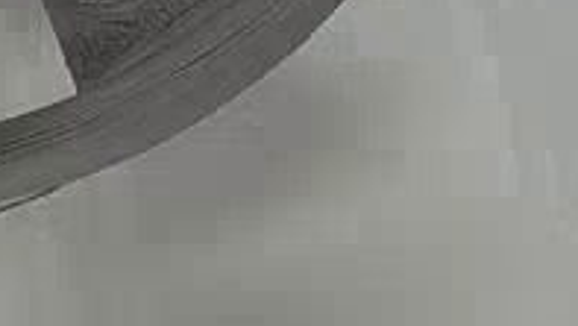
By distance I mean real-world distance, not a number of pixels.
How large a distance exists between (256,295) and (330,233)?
0.178 feet

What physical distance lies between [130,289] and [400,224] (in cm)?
16.0

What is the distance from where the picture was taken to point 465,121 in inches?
15.92

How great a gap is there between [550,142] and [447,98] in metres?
0.083

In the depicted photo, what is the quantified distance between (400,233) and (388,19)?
12.5 cm

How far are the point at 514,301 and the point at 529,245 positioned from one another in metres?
0.036

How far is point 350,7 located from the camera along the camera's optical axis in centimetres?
37.7

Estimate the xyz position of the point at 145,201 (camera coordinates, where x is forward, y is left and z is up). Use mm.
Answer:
(303, 71, -19)

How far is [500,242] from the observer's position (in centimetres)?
40.6

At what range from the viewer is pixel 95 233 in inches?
11.37

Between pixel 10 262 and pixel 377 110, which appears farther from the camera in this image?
pixel 377 110

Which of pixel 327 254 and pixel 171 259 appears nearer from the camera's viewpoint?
pixel 171 259

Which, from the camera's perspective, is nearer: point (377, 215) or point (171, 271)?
point (171, 271)

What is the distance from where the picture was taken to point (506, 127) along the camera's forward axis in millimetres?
419

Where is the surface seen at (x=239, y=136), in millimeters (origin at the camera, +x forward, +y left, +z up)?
(331, 27, 14)

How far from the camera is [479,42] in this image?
1.371ft

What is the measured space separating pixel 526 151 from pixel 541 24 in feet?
0.280

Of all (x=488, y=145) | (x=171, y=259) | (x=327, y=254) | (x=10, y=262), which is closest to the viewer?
(x=10, y=262)

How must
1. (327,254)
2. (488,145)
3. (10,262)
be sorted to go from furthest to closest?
1. (488,145)
2. (327,254)
3. (10,262)

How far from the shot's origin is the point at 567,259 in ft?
1.411

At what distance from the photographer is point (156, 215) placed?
0.304 m

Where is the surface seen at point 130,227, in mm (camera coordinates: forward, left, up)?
(297, 77, -31)

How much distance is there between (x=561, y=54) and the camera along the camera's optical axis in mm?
448
